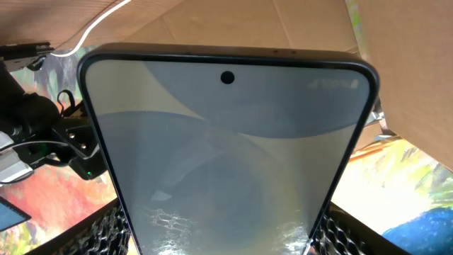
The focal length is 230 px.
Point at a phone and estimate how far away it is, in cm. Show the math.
Location: (228, 124)
Endpoints: (101, 149), (352, 149)
Span in the image = 352 - 101 = 251 px
Physical span ≈ 7.6 cm
Distance from the camera = focal length × physical span / span in the image = 230 × 7.6 / 251 = 7.0 cm
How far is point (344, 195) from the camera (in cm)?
111.5
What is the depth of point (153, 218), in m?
0.087
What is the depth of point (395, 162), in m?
1.017
